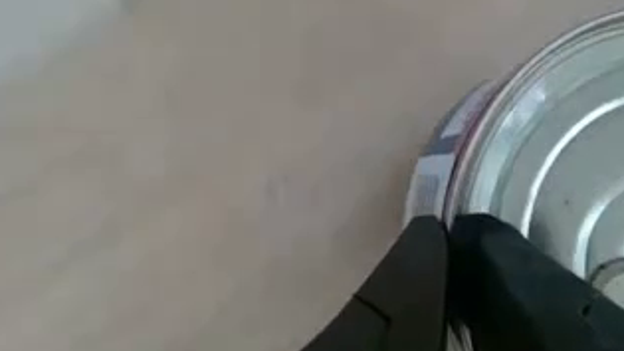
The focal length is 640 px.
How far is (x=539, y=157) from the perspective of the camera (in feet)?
0.372

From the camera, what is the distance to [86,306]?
0.159 meters

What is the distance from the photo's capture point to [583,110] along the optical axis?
114 mm

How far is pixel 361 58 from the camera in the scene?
170 millimetres

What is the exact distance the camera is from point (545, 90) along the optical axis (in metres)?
0.113

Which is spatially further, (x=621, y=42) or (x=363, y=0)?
(x=363, y=0)

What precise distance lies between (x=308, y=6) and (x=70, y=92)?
0.206ft

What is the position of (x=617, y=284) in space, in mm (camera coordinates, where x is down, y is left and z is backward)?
(20, -55, -112)

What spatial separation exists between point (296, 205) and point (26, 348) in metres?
0.069

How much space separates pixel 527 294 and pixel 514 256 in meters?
0.012

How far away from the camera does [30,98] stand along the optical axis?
161mm

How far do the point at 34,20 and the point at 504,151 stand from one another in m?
0.118

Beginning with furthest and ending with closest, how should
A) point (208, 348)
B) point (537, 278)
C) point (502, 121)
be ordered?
point (208, 348) → point (502, 121) → point (537, 278)

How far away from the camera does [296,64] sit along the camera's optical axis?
0.168m

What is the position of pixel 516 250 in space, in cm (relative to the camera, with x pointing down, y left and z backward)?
(1.0, -2.8, -8.7)

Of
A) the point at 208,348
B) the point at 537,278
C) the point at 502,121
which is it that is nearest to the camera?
the point at 537,278

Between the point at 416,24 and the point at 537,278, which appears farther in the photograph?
the point at 416,24

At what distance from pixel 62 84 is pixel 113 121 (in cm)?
1.5

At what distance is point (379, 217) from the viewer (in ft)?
0.549

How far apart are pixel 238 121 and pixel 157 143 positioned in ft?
0.067

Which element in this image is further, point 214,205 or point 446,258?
point 214,205

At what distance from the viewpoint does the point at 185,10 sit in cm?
16.7

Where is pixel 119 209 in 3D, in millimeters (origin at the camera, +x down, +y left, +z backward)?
(8, 45, -161)
